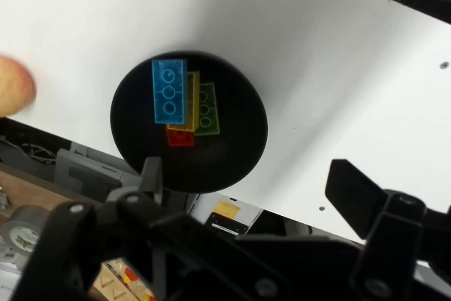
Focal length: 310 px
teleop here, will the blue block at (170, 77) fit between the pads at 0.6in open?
no
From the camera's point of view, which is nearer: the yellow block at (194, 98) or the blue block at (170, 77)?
the blue block
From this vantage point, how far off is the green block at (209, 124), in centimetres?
37.4cm
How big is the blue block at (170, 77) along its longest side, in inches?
2.4in
